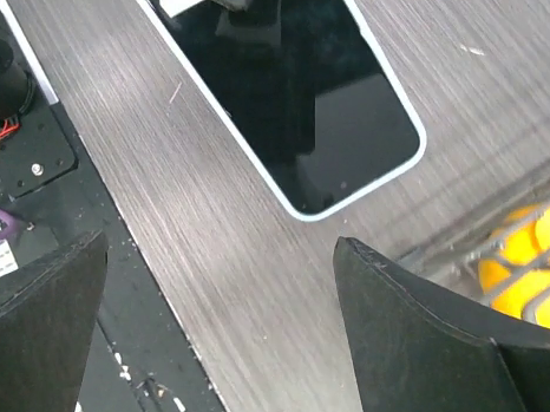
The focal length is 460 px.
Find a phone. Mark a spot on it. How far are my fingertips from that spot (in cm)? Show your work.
Where the fingertips would meet: pixel (218, 247), depth ≈ 14.9 cm
Phone: pixel (292, 69), depth ≈ 20.7 cm
Ahead = object depth - fingertip depth = 20.7 - 14.9 = 5.8 cm
Right of the fingertips ≈ 3.2 cm
Down from the fingertips ≈ -7.3 cm
Distance = √(ahead² + right² + down²) = √(5.8² + 3.2² + (-7.3)²) = 9.9 cm
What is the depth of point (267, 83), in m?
0.209
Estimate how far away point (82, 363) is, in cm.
12.8
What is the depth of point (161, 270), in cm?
40.9
